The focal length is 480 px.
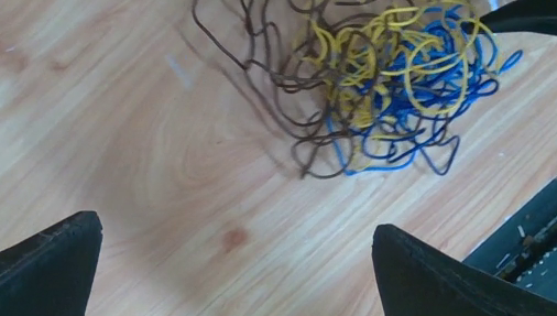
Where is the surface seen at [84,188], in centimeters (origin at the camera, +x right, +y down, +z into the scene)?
(-11.2, 1.8, 26.5)

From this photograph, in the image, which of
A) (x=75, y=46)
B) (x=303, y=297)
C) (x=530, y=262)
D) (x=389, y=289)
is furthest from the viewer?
(x=530, y=262)

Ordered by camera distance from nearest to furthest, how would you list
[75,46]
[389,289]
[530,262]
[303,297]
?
1. [389,289]
2. [75,46]
3. [303,297]
4. [530,262]

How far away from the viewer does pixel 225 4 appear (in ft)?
0.885

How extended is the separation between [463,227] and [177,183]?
187 millimetres

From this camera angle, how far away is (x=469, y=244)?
321mm

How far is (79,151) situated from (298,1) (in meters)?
0.152

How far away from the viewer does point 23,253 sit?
0.331ft

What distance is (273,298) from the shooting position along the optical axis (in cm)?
29.8

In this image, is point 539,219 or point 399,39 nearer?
point 399,39

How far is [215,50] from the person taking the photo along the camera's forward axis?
272mm

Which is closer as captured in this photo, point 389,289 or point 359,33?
point 389,289

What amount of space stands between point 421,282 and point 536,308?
29 mm

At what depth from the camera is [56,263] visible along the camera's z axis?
0.111 meters

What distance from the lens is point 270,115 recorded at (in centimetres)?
28.3

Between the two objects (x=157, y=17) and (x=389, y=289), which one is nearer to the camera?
(x=389, y=289)

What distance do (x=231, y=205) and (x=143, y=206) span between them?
0.052m

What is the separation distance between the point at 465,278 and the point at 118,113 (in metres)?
0.215

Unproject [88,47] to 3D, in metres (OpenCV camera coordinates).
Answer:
(-0.106, -0.061, 0.257)

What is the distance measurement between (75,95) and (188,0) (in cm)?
8.3

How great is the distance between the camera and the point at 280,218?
29.2 cm

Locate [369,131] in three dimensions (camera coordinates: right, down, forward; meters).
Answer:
(0.052, -0.015, 0.286)

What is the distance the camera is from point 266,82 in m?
0.280
